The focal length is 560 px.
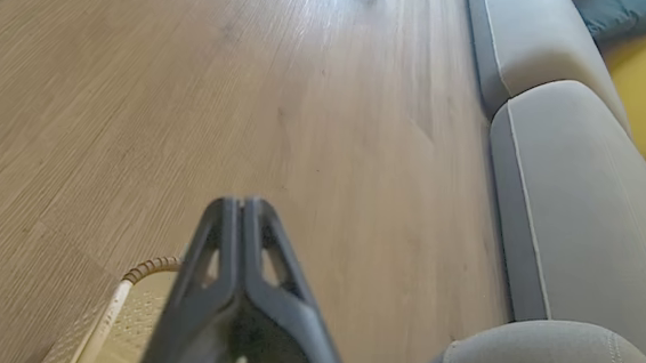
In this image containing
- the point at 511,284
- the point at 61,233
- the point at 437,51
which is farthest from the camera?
the point at 437,51

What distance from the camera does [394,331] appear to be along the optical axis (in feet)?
3.22

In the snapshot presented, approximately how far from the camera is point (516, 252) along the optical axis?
145.2 cm

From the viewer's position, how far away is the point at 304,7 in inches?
49.30

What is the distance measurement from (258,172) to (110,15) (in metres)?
0.32

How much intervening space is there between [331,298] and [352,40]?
0.73 metres

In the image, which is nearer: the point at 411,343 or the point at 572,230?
the point at 411,343

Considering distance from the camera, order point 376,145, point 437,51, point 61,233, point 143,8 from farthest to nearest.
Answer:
point 437,51 > point 376,145 > point 143,8 > point 61,233

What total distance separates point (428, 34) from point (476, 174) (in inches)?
20.91

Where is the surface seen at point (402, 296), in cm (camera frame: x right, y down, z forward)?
(13.8, 20.6, 104.9)

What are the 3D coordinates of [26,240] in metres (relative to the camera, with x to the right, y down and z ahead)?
(-0.296, 0.060, 0.531)

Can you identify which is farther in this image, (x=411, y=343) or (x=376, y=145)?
(x=376, y=145)

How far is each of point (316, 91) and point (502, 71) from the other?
1.04 m

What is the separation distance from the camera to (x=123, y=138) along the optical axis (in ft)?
2.25

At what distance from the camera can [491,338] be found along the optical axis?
81.2 centimetres

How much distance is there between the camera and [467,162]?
1628mm

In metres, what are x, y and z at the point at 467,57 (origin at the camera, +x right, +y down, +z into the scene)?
(0.528, -0.463, 2.123)

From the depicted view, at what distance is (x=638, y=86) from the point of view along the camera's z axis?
2.28 metres

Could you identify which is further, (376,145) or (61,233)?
(376,145)

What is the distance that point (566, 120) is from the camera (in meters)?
1.62

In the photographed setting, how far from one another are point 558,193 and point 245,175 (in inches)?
36.71

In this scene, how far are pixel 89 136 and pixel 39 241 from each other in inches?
6.09

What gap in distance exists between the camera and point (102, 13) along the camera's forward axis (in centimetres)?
74.6
